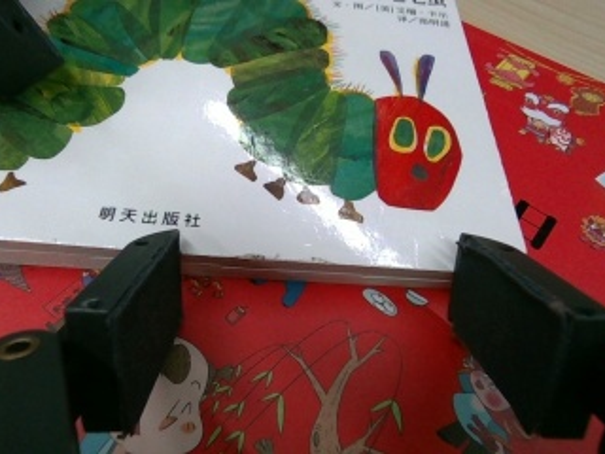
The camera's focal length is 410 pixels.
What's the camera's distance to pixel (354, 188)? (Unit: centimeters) 10.0 cm
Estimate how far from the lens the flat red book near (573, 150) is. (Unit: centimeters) 14.9 cm
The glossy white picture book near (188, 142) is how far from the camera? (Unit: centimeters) 10.1 cm
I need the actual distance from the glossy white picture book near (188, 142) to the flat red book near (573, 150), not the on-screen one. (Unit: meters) 0.132 m
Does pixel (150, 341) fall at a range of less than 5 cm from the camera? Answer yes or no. no
